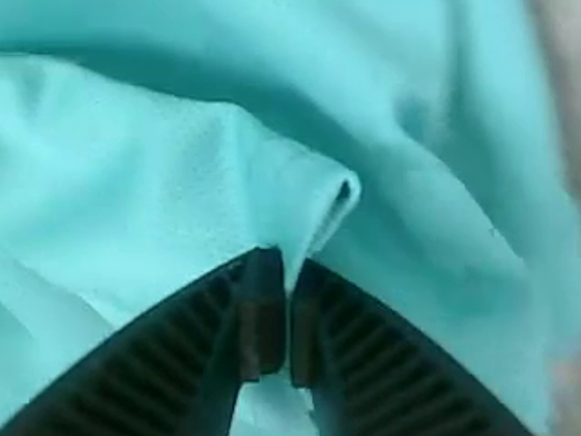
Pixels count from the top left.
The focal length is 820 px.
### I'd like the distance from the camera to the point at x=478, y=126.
approximately 15.7 cm

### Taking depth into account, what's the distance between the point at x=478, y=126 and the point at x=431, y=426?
approximately 7.7 cm

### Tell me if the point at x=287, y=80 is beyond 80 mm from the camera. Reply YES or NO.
YES

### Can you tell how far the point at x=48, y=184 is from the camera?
approximately 15.5 cm

